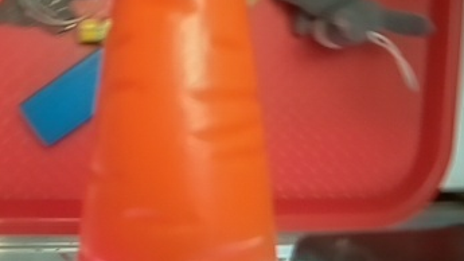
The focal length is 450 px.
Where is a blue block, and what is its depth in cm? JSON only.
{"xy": [62, 105], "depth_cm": 25.0}
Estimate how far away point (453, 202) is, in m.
0.30
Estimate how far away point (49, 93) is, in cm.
24.8
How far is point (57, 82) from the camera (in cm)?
24.8
